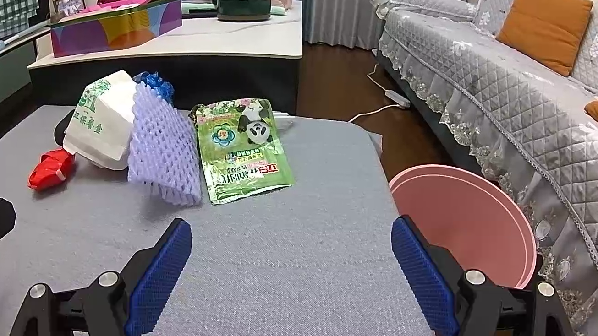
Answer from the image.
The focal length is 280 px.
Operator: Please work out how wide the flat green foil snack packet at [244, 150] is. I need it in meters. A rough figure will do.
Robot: 0.10 meters
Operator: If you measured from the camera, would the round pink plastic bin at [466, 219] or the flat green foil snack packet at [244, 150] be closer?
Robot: The flat green foil snack packet is closest.
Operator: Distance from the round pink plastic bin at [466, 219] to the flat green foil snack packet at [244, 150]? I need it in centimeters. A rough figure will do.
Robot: Looks like 39 centimeters.
